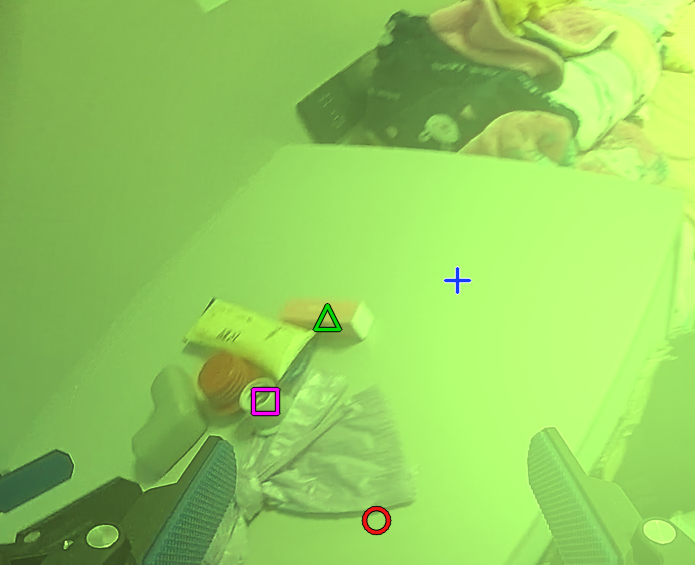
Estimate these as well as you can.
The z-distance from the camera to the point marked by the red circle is 0.219 m.
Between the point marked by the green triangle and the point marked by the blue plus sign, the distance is 0.092 m.
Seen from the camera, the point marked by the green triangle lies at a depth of 0.313 m.
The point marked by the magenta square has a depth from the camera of 0.275 m.
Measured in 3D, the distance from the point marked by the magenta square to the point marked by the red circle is 0.100 m.
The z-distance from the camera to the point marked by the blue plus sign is 0.309 m.
